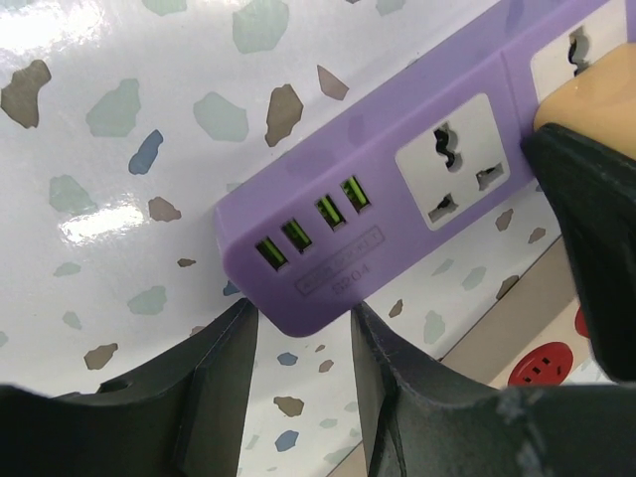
[request] If the beige power strip near (533, 317) were pushed sideways until it fit snugly against the purple plastic power strip near (354, 258), which way would it travel in the photo, right or left?
[reply] left
[request] Does a tool sliding straight from the purple plastic power strip near (354, 258) to the beige power strip near (533, 317) move toward the image's left edge?
[reply] no
[request] If both were the same real size, which would look bigger in the photo: the purple plastic power strip near (354, 258) or the beige power strip near (533, 317)?
[reply] the purple plastic power strip
